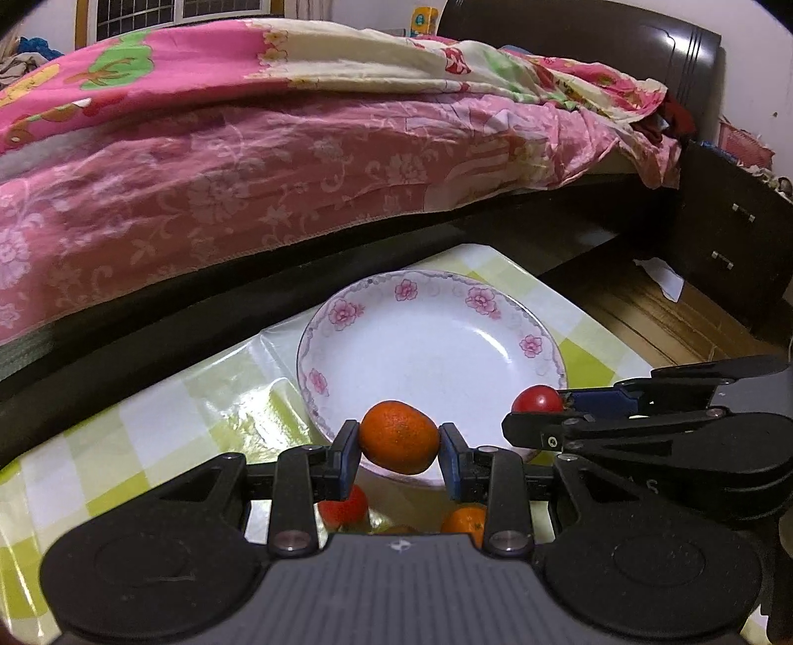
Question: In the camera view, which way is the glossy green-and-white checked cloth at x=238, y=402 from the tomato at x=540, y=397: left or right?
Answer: left

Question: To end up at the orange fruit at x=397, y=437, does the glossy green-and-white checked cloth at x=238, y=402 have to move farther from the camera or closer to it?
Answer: closer

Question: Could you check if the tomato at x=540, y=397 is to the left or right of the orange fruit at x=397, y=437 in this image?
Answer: right

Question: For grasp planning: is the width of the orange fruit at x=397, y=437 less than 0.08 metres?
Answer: yes

